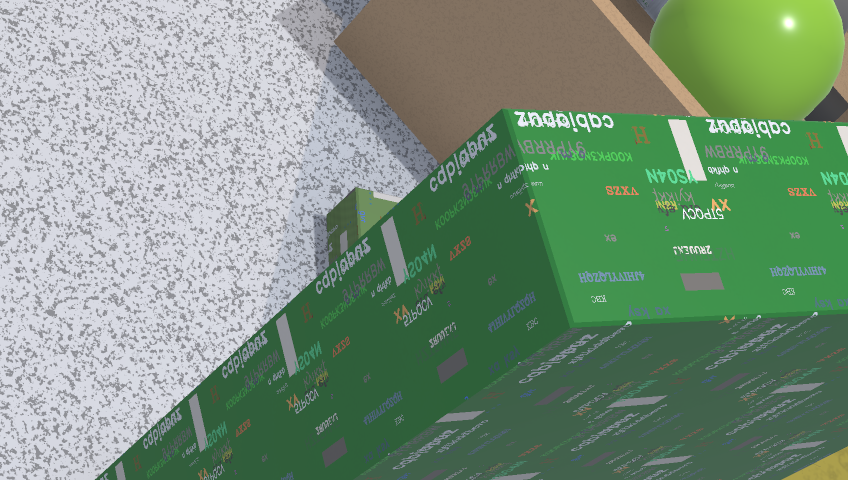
**Depth estimate for the point at (341,361), please. A rough figure will do.**
0.43 meters

**What is the distance between the camera and the point at (302,394)? A rough figure will do.**
0.45 meters

**Let me know the depth of the point at (766,476). A rough figure will do.**
0.57 meters

**Estimate the real-world distance between the point at (341,361) and the point at (766,476). A rough figure will do.**
0.20 meters

**Does the point at (481,467) fall at a range of less than 0.25 meters from the camera? Yes or no?**
No

**Which sits further from the lens, the point at (562,77) or the point at (844,458)?**
The point at (844,458)

**distance from camera to the point at (413,20)? A rough figure will do.**
0.71 meters

